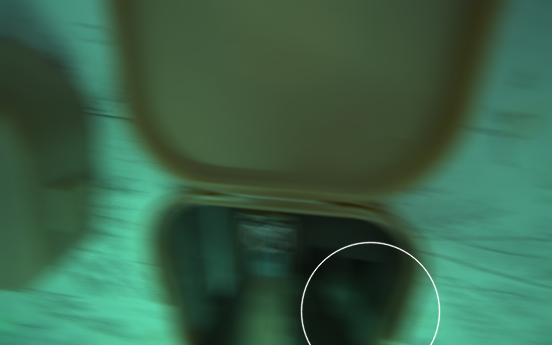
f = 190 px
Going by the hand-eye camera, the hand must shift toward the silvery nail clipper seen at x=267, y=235 up.
